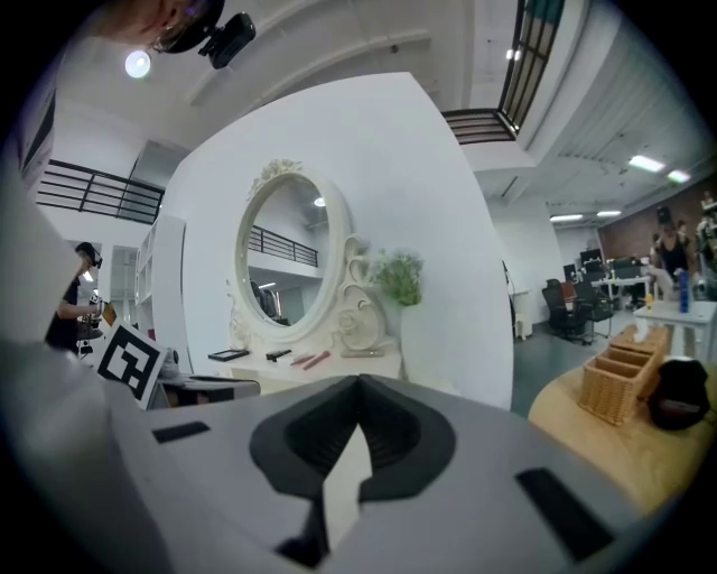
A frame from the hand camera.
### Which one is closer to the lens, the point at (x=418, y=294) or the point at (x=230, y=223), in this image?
the point at (x=418, y=294)

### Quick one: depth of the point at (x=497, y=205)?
about 2439 millimeters

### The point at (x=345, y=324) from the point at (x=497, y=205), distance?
about 3670 millimeters

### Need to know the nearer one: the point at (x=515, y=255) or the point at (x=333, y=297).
the point at (x=333, y=297)

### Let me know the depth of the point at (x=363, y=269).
about 447 millimeters

